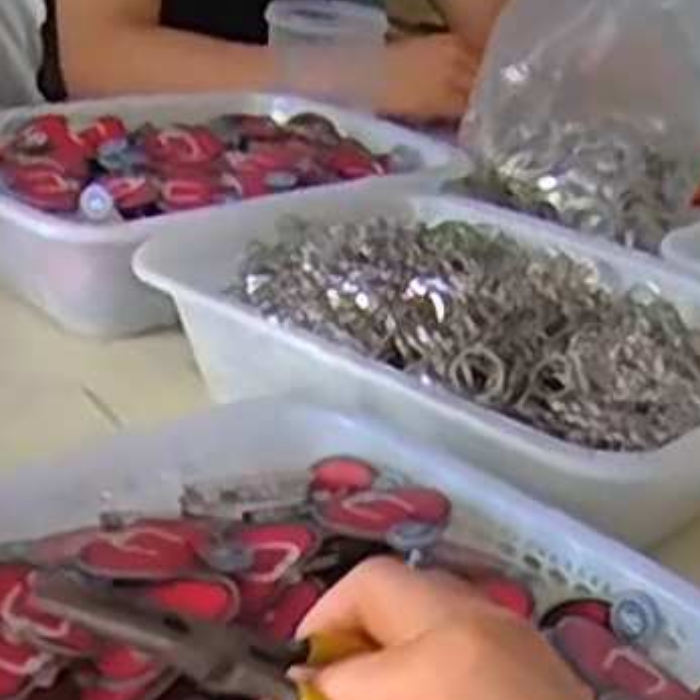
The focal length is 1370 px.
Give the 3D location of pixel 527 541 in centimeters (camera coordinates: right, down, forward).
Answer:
(6.6, 7.1, 49.9)

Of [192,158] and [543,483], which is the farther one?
[192,158]

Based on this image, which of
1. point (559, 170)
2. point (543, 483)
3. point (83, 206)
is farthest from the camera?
point (559, 170)

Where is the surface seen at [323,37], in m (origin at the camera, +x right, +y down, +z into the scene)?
(-0.020, -0.246, 1.116)

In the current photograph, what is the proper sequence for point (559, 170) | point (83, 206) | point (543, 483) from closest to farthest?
point (543, 483), point (83, 206), point (559, 170)

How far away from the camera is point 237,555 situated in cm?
46.9

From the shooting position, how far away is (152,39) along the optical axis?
4.311 feet

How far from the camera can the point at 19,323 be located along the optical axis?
82.5cm

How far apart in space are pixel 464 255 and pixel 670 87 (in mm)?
300

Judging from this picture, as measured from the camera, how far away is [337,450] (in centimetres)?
55.8

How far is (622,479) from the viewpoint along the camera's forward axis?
55.8cm

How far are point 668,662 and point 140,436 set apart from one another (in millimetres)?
243

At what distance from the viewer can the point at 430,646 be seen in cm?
30.4

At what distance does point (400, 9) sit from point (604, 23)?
0.764m

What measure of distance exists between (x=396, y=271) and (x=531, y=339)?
0.079m

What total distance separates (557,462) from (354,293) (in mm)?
166

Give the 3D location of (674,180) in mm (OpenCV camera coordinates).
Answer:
(226, -117, 954)

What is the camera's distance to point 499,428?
570 mm

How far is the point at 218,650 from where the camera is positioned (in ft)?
1.013

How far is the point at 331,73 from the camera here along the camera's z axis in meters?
1.125

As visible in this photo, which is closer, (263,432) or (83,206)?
(263,432)

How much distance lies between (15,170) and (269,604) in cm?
44.7

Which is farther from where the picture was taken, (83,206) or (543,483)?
(83,206)
